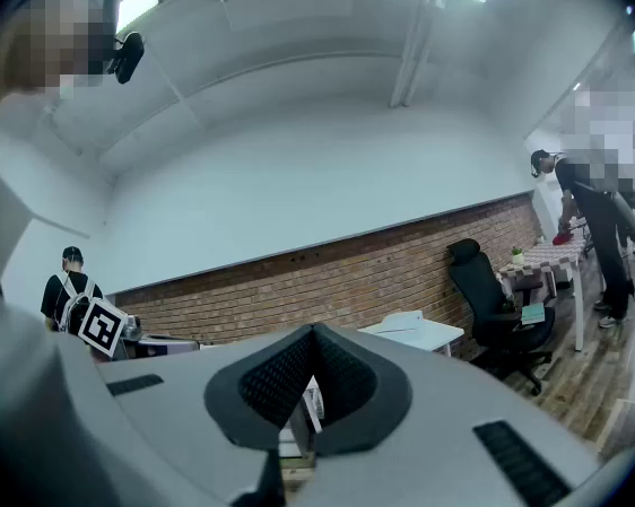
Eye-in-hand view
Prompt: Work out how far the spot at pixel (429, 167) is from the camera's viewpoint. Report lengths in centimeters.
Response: About 126.9 cm.

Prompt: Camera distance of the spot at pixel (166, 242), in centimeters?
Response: About 122.0 cm.

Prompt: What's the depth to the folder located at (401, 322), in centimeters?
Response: About 85.2 cm.

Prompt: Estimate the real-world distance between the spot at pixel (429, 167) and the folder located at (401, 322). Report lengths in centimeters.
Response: About 133.7 cm.

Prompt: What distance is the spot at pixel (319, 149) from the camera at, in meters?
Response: About 1.321 m.

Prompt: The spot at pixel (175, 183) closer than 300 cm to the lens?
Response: Yes.

